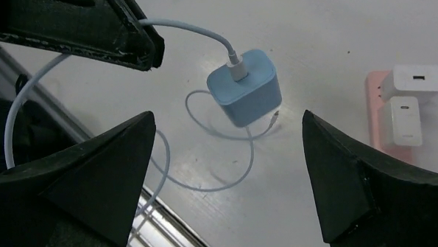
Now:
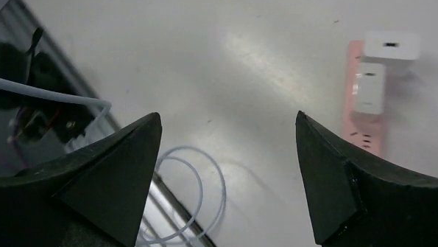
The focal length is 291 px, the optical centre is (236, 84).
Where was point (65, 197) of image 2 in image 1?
on the gripper
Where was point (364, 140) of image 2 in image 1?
hidden
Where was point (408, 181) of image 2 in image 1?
on the gripper
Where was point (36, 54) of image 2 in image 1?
[23, 102]
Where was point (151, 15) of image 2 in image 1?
hidden
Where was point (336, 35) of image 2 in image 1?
[350, 66]
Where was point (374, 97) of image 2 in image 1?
[413, 130]
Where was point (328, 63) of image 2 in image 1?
[347, 94]
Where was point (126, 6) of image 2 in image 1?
hidden
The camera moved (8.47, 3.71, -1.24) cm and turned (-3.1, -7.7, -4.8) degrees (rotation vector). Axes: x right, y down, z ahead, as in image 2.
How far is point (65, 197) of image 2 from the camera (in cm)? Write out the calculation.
Same point in image 1: it moves with the camera, so can't triangulate
Depth by eye ~ 6.9 cm
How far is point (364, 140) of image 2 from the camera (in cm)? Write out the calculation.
Same point in image 1: hidden, so can't triangulate
Depth by eye ~ 33.9 cm
